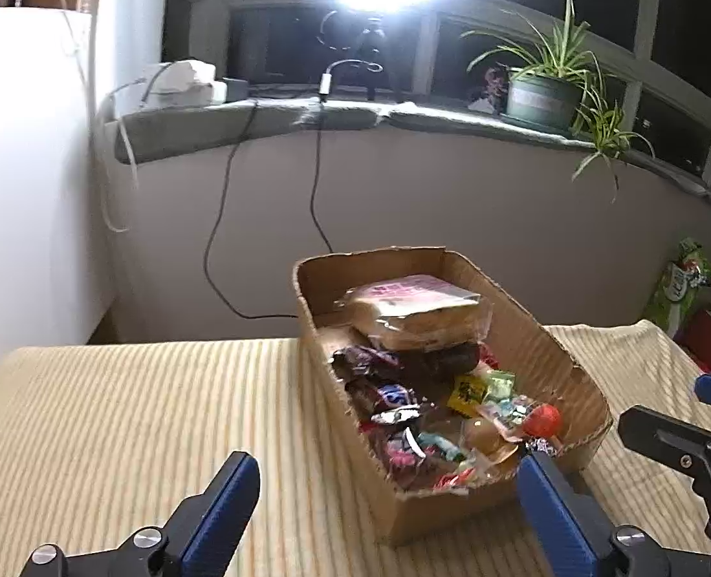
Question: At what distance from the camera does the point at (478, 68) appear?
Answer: 1180 millimeters, roughly.

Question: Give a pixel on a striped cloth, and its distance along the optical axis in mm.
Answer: (105, 437), 247 millimeters

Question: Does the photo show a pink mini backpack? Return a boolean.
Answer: false

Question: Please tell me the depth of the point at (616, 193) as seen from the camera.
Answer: Close to 652 millimeters.

